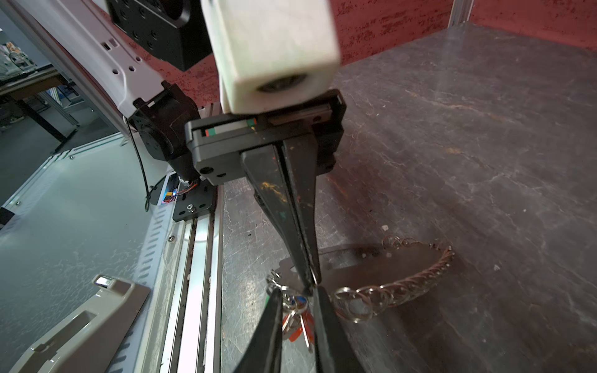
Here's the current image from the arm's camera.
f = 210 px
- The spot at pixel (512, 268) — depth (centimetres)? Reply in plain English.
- In camera coordinates, the spot at pixel (512, 268) has a depth of 20.0 centimetres.
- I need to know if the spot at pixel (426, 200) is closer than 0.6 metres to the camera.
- Yep.
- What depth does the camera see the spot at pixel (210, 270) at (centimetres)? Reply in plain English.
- Along the camera's viewing axis, the spot at pixel (210, 270) is 28.2 centimetres out.
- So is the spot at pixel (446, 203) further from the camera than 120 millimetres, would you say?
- Yep.
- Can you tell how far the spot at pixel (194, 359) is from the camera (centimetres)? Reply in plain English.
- The z-distance from the camera to the spot at pixel (194, 359) is 21.4 centimetres.
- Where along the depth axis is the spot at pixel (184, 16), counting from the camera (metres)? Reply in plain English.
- From the lens, the spot at pixel (184, 16) is about 0.162 metres away.
